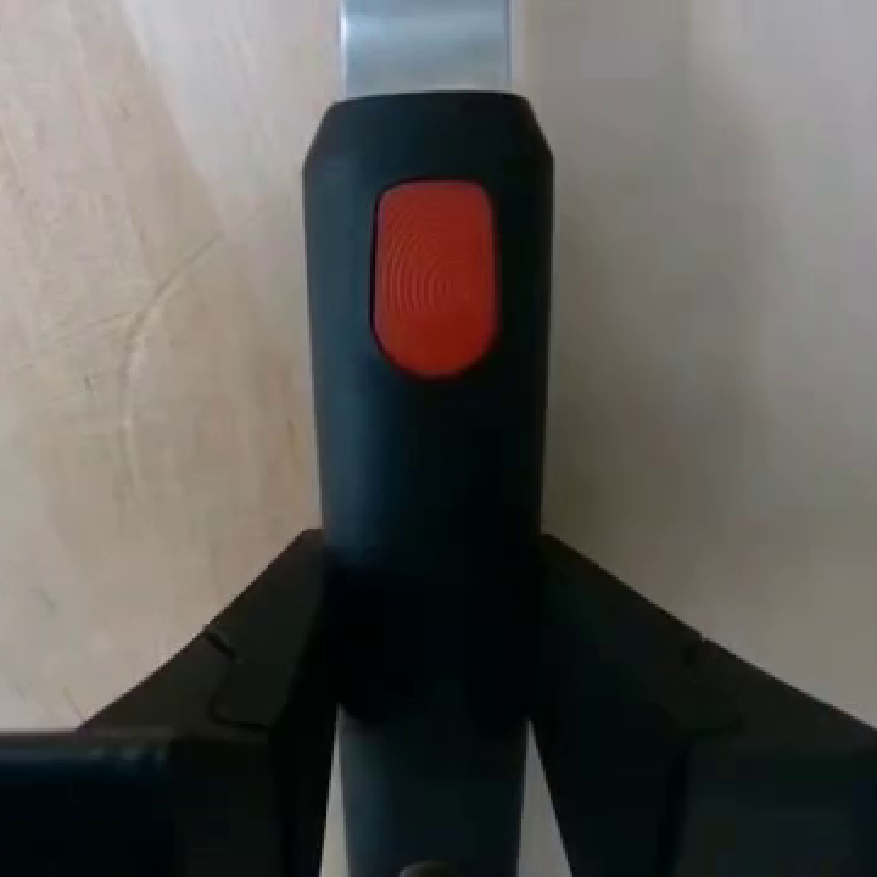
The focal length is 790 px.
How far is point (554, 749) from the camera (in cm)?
8.5
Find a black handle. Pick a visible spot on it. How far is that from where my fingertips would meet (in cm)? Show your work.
Where the fingertips would meet: pixel (424, 585), depth ≈ 11.0 cm
Black handle: pixel (429, 162), depth ≈ 8.0 cm
Ahead = object depth - fingertip depth = 8.0 - 11.0 = -3.0 cm
Right of the fingertips ≈ -0.2 cm
Down from the fingertips ≈ -4.8 cm
Total distance = √(ahead² + right² + down²) = √((-3.0)² + (-0.2)² + (-4.8)²) = 5.7 cm
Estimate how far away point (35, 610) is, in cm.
11.0
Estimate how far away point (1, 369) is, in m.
0.104
